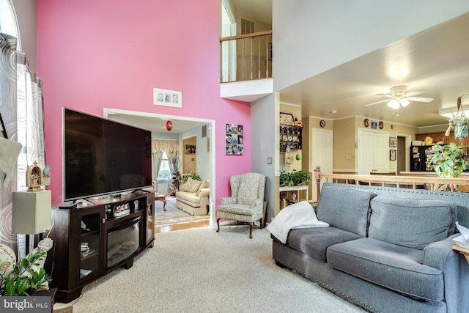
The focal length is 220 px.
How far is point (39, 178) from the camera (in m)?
1.679
